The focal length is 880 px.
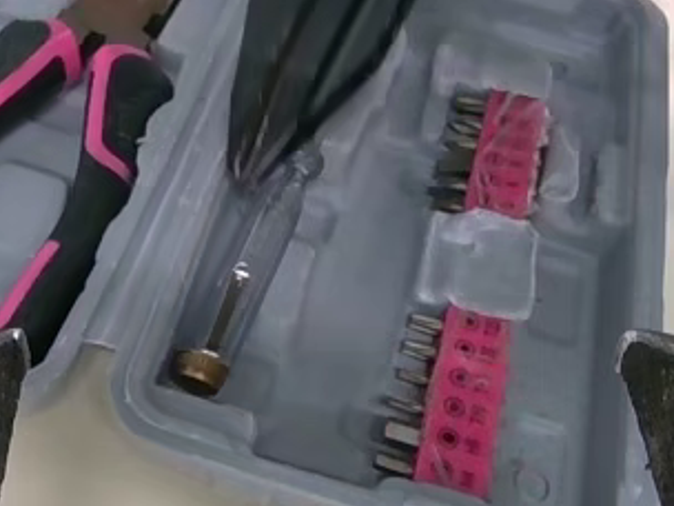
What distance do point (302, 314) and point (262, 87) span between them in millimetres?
54

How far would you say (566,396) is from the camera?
216 millimetres

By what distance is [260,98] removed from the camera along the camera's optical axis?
20.6 cm

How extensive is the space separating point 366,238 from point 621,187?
0.248 ft

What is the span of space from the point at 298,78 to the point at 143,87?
2.02 inches

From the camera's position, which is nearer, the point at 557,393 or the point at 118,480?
the point at 118,480

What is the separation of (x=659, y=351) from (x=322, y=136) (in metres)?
0.146

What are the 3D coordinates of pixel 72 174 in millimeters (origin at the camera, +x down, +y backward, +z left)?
(-20, -221, 68)

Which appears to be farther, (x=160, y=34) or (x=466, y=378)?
(x=160, y=34)

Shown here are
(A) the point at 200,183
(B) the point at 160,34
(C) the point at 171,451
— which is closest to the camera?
(C) the point at 171,451

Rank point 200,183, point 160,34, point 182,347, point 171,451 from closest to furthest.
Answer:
point 171,451 < point 182,347 < point 200,183 < point 160,34

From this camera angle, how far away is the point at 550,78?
272 mm

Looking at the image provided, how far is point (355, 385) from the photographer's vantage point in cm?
20.4

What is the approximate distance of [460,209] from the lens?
0.234 metres

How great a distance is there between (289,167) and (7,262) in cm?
7.4

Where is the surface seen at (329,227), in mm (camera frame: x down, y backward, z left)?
(-7, -227, 2)

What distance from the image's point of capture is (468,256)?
0.222 meters

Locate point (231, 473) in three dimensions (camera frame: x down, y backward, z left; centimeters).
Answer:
(4.4, -17.2, 2.1)

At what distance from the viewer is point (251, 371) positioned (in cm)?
20.0

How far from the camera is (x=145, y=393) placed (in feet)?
0.583

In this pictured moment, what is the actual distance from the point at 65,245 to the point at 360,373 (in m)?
0.075

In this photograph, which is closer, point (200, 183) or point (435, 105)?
point (200, 183)

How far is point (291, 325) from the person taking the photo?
0.682 ft
